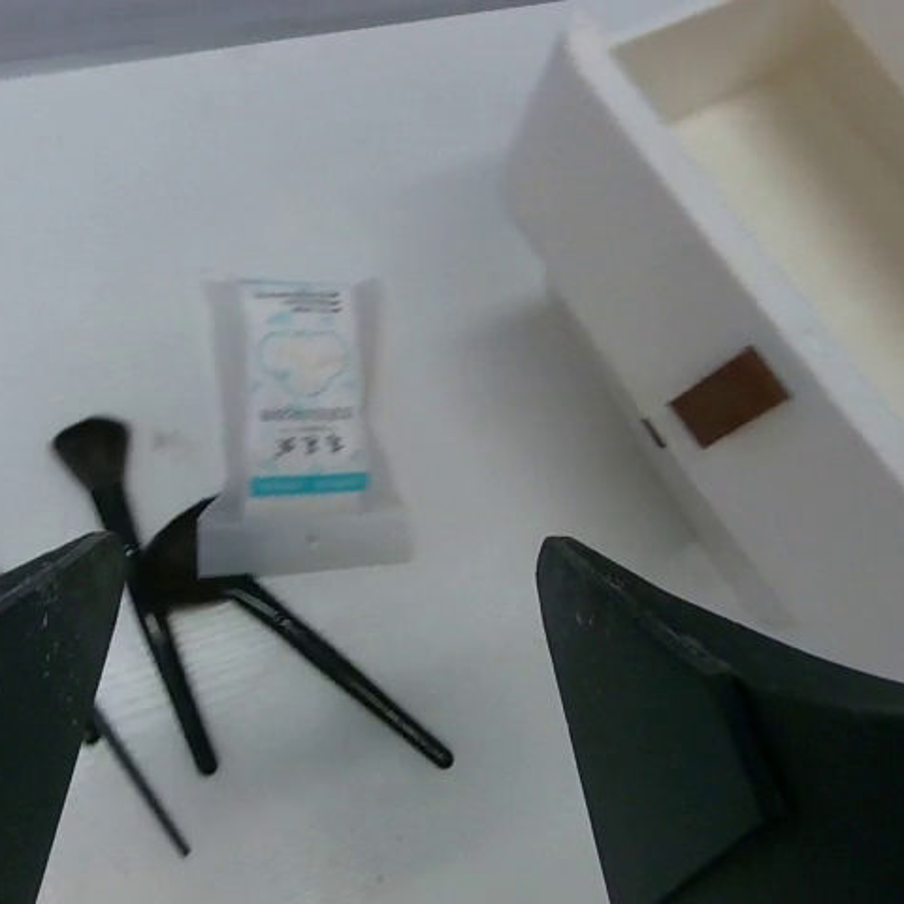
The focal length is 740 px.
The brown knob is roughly two centimetres across.
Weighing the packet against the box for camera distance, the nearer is the box.
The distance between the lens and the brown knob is twenty-four centimetres.
